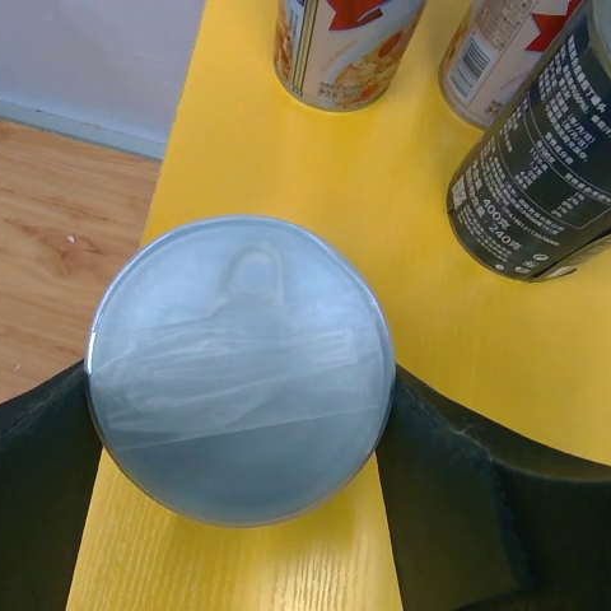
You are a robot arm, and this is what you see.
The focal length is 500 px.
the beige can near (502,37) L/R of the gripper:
right
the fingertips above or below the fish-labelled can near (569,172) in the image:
below
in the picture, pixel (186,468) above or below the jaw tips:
below
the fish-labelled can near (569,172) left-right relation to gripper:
right
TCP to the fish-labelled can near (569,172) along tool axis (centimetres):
5.5
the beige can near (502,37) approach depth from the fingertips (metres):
0.139
